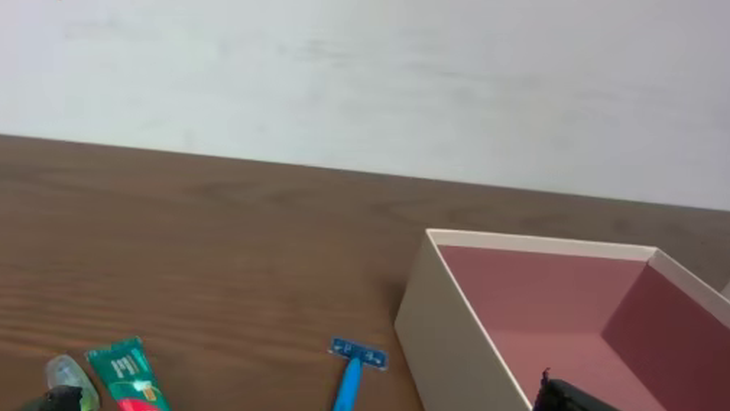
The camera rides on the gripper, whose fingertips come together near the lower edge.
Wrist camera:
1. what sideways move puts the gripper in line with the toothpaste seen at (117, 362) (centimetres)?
11.2 centimetres left, more or less.
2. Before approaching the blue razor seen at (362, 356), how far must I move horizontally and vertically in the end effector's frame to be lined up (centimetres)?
It's 4.4 centimetres right and 14.8 centimetres down.
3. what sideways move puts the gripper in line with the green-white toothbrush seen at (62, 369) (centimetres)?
13.3 centimetres left, more or less.
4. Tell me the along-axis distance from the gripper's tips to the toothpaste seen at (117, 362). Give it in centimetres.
15.4 centimetres in the pointing direction.
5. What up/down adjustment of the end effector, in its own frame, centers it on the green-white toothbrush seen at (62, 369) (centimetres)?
Move the gripper 10.8 centimetres down.
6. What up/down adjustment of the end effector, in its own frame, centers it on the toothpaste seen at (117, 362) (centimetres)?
Move 12.1 centimetres down.
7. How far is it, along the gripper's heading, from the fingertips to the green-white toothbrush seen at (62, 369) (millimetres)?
132 millimetres.
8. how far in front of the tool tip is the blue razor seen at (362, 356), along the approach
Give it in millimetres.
192 millimetres from the fingertips.
